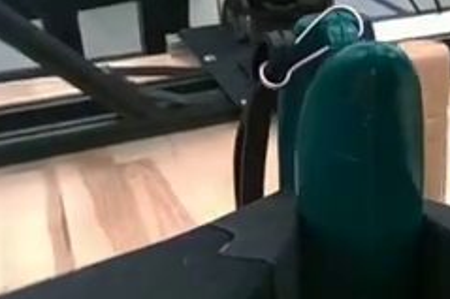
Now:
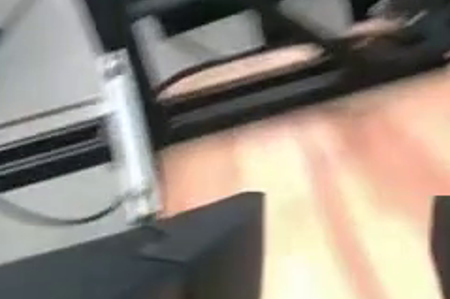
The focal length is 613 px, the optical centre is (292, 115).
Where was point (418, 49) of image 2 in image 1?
[205, 97]
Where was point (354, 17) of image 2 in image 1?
[143, 47]
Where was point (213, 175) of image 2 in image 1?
out of view
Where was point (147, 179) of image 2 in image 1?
out of view
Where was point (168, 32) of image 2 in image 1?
out of view
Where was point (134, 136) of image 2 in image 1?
out of view
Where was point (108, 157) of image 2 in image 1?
out of view
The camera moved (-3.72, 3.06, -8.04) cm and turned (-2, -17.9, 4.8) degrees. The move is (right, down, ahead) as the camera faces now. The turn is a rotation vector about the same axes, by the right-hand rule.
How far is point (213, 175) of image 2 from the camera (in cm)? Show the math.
Same point in image 1: out of view, so can't triangulate
Depth ≈ 54.2 cm
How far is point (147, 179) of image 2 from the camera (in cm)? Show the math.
Same point in image 1: out of view, so can't triangulate
Depth ≈ 52.4 cm
